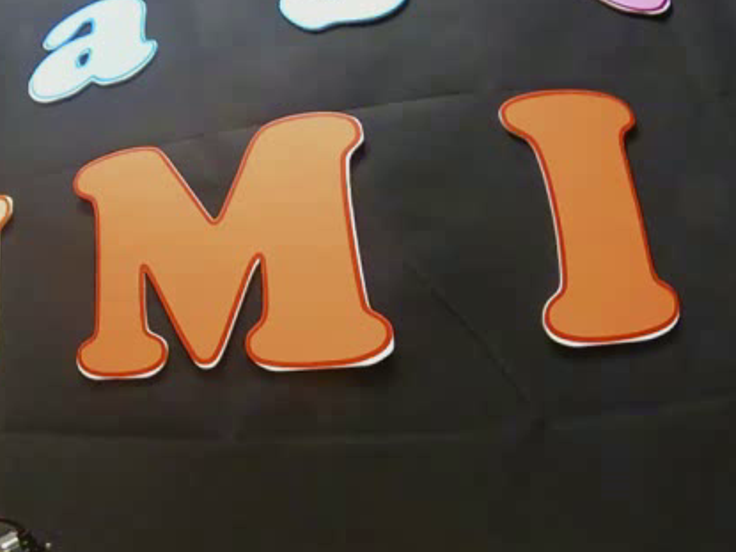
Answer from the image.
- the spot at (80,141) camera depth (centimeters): 68.1
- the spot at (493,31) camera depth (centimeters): 63.1
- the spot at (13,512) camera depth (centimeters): 56.1
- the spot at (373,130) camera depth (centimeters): 61.7
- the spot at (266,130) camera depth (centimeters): 63.2
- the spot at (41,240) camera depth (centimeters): 65.1
